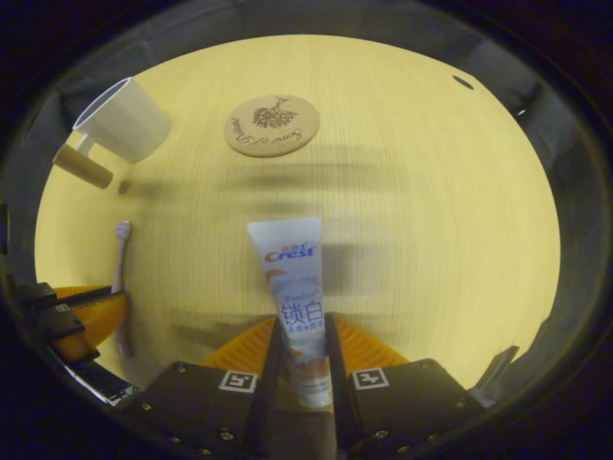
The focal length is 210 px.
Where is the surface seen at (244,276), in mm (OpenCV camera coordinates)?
(-44, 37, 136)

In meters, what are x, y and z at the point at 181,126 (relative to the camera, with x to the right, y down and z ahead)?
(-0.130, -0.124, 0.160)

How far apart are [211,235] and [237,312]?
0.220 ft

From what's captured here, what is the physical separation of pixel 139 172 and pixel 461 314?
347 mm

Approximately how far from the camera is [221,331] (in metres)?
0.13

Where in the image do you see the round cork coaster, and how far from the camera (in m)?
(272, 125), 0.154 m

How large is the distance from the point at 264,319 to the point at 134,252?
13.5 cm

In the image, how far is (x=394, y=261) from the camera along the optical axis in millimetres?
139

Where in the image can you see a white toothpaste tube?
[292, 275]

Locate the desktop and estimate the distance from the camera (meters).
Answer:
(435, 223), 0.145 meters

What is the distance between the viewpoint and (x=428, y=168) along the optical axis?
155mm

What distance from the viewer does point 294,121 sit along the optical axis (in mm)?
156

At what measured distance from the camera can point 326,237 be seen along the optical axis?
0.466 ft

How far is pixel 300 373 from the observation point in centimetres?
10.9

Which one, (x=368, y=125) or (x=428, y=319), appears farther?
(x=368, y=125)

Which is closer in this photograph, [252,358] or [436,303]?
[252,358]

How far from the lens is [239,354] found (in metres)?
0.09

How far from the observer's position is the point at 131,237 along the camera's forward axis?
13.8 centimetres

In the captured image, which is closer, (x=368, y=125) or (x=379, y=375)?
(x=379, y=375)

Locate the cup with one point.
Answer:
(126, 118)

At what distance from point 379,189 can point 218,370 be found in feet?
0.55
